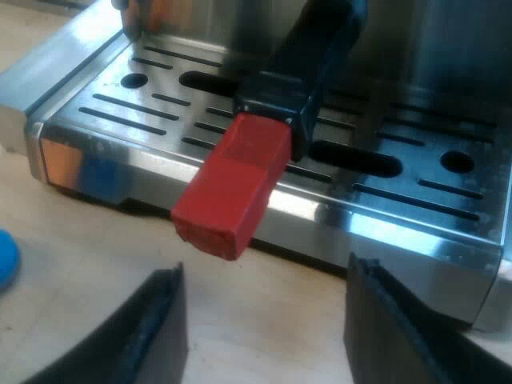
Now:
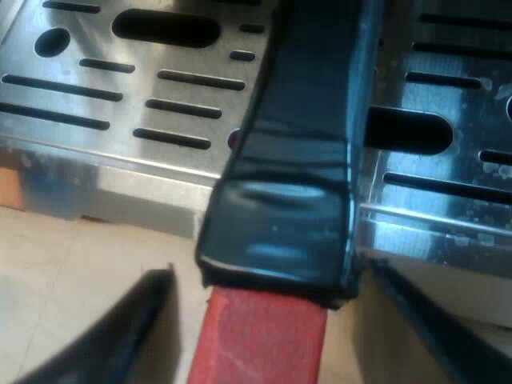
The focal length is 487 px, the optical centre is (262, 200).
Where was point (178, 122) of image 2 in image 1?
[214, 137]
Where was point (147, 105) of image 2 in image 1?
[195, 125]
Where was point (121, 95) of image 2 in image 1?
[178, 117]
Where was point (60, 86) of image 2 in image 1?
[134, 106]
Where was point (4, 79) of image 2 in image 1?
[93, 95]
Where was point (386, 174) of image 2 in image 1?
[354, 184]
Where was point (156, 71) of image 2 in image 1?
[205, 107]
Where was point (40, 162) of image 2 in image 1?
[110, 148]
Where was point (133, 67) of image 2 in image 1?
[189, 103]
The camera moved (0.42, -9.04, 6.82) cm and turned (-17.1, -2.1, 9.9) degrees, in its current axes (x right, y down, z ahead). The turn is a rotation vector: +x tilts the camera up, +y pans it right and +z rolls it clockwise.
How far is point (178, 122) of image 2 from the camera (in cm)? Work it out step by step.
In image 1: (214, 137)
Lens distortion: small
Without the rotation = (214, 137) rotated by (17.1, 2.1, -9.9) degrees = (204, -12)
Disparity in y = -12 − 122 = -134 px
Pixels from centre = -12 − 200 = -212 px
Depth = (focal length × move down − pixels from centre × move ahead) / disparity = (487 × (-9.04) − (-212) × 6.82) / (-134) = (-4402.48 − (-1445.84)) / (-134) = -2956.64 / (-134) = 22.1 cm
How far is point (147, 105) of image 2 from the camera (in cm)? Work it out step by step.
In image 1: (195, 125)
Lens distortion: small
Without the rotation = (195, 125) rotated by (17.1, 2.1, -9.9) degrees = (181, -21)
Disparity in y = -21 − 105 = -126 px
Pixels from centre = -21 − 200 = -221 px
Depth = (focal length × move down − pixels from centre × move ahead) / disparity = (487 × (-9.04) − (-221) × 6.82) / (-126) = (-4402.48 − (-1507.22)) / (-126) = -2895.26 / (-126) = 23.0 cm
